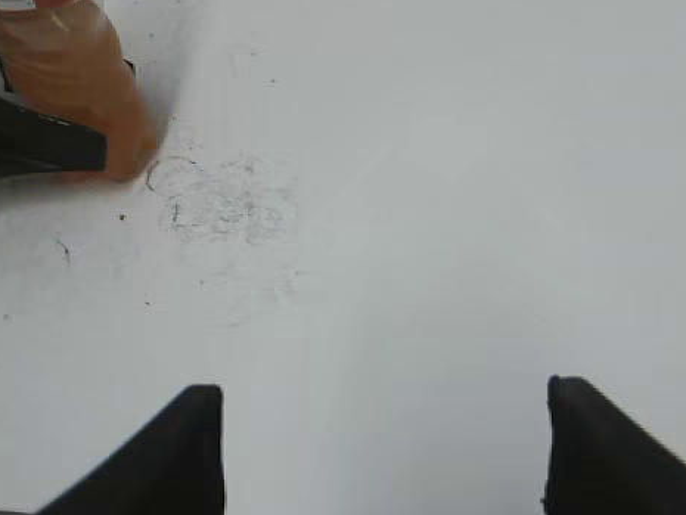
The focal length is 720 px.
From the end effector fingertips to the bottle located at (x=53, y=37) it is 284 mm.
